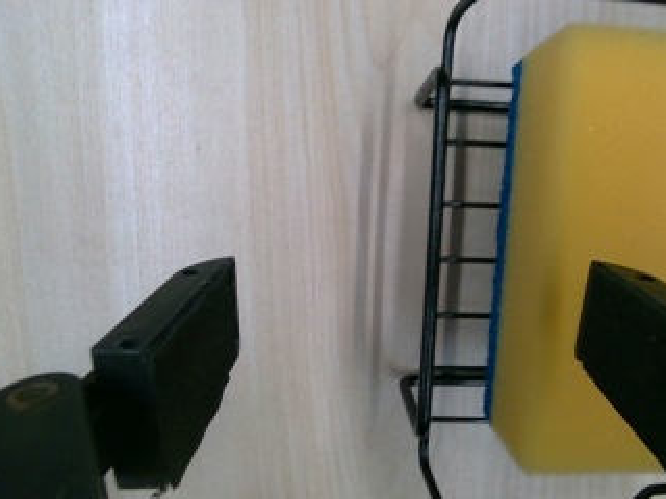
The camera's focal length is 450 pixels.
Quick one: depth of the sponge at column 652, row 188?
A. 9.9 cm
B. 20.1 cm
A

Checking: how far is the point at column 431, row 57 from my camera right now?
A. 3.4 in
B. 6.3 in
B

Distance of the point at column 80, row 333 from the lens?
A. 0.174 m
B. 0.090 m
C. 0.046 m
A

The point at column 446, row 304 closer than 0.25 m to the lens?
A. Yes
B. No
A

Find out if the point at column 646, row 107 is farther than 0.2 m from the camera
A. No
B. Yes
A

